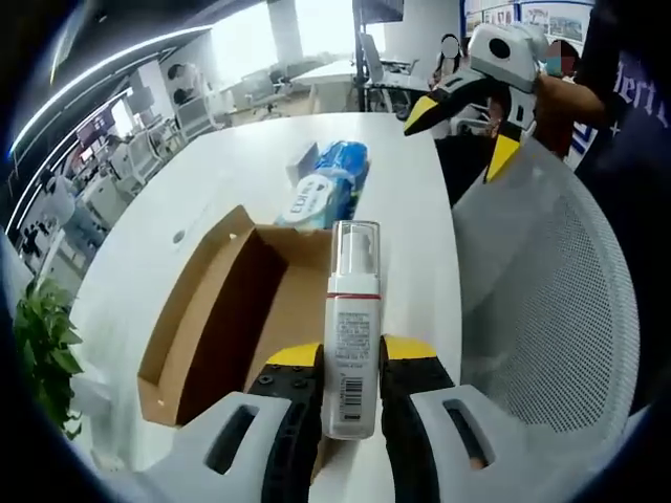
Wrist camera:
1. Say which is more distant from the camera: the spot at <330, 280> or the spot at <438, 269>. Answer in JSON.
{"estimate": "spot at <438, 269>"}
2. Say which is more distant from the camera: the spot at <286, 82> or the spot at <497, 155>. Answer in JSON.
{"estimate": "spot at <286, 82>"}
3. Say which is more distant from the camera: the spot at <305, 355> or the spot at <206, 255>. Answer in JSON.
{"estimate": "spot at <206, 255>"}
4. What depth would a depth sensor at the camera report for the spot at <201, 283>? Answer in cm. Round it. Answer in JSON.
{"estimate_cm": 33}
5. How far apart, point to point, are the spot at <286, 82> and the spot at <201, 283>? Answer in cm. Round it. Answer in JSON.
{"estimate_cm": 421}
